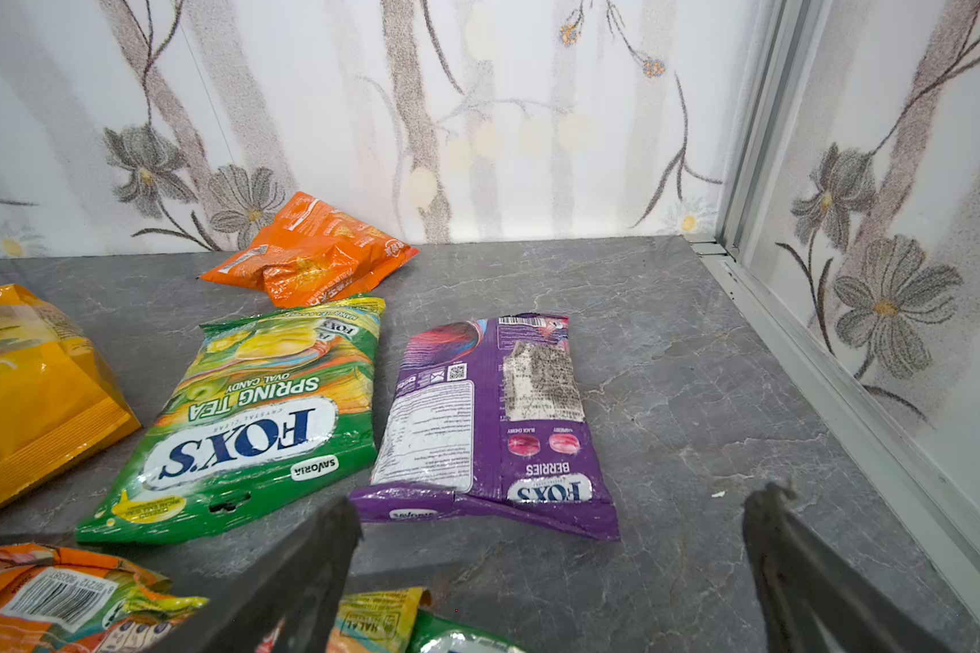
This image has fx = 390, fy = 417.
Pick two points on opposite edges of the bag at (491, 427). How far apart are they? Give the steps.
True span ≈ 12.9 cm
Opposite edges: (485, 514), (500, 317)
Span in pixels = sqrt((500 - 485)^2 + (514 - 317)^2) = 198 px
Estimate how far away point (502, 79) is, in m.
0.414
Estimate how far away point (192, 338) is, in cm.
33.4
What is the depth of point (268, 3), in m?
0.372
